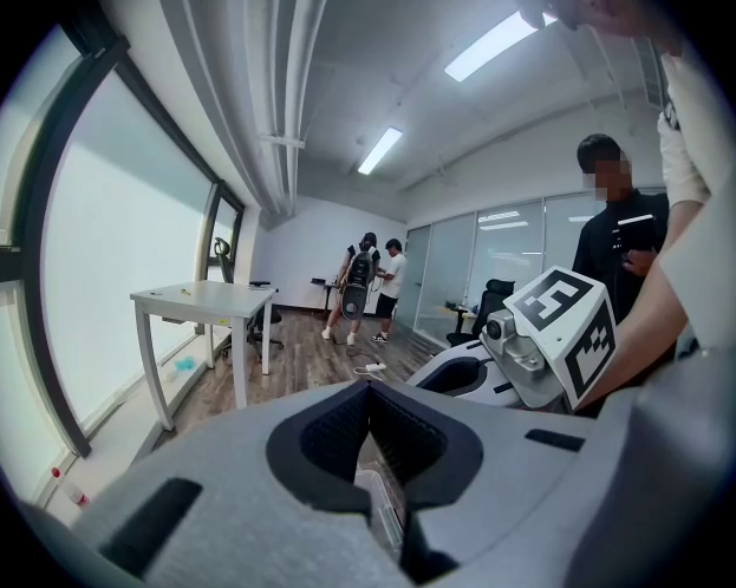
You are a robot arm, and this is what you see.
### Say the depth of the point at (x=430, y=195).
Approximately 372.0 centimeters

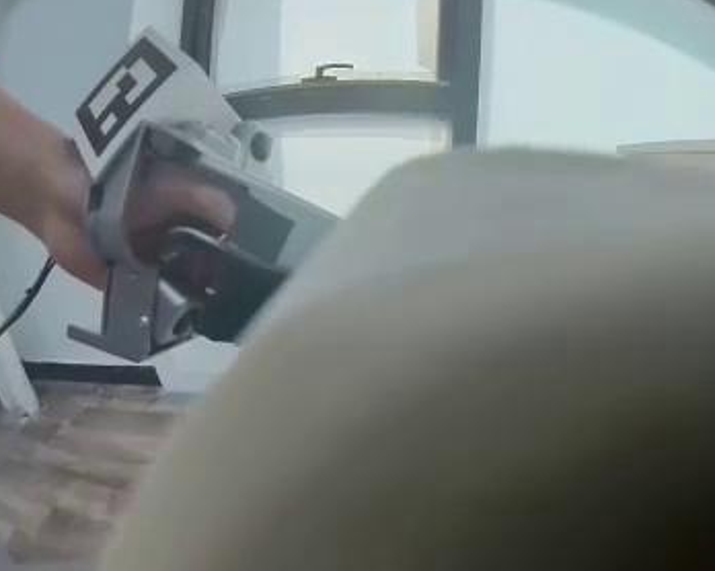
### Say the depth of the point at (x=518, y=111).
Approximately 97.4 centimeters

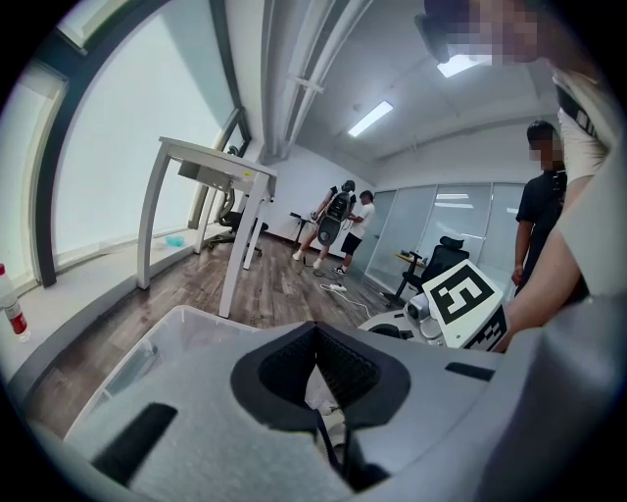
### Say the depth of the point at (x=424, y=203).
Approximately 262.2 centimeters

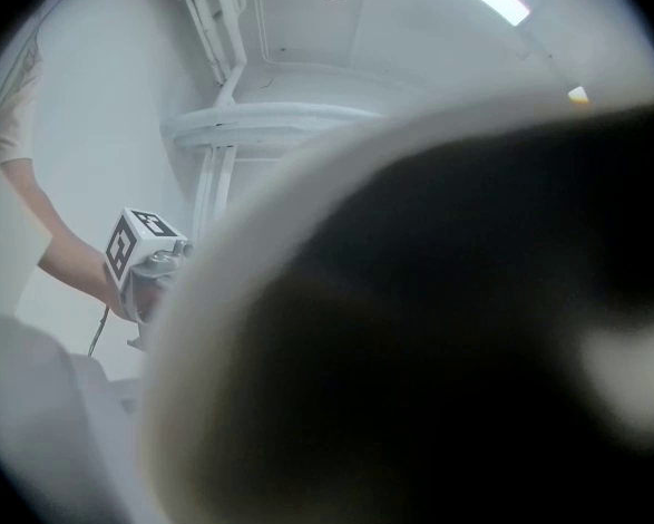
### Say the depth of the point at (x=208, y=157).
Approximately 109.5 centimeters

